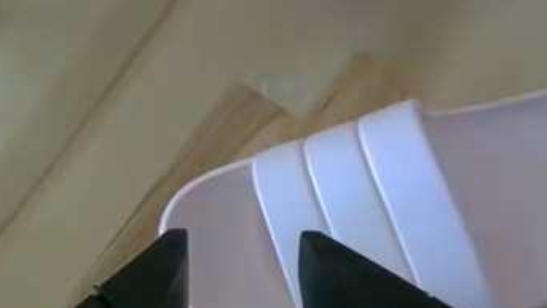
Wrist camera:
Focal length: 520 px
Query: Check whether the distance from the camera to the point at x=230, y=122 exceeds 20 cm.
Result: Yep
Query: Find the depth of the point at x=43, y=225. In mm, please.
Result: It's about 279 mm away.
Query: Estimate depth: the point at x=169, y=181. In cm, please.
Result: I'd say 28.2 cm.
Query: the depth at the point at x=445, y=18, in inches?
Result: About 11.6 in.
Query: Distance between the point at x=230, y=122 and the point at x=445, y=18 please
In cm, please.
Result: Estimated: 12.8 cm.
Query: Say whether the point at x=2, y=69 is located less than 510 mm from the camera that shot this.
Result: Yep
